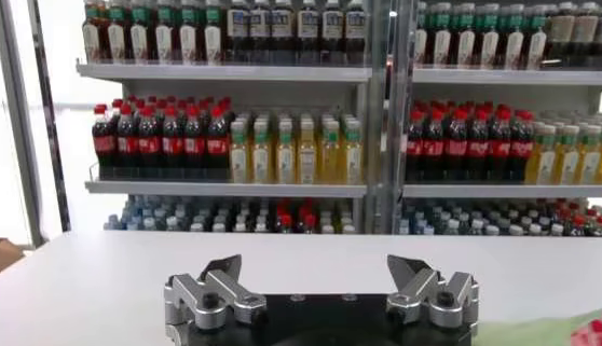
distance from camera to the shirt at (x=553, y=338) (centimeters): 35.6
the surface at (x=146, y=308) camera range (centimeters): 40.0
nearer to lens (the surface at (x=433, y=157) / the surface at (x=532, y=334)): surface at (x=532, y=334)
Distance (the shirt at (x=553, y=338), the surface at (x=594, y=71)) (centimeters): 106.6
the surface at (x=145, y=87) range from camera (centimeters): 139.5
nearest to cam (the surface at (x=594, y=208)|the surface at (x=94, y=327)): surface at (x=94, y=327)
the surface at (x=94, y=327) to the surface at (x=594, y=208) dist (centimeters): 164.2
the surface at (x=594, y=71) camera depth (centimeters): 107.8
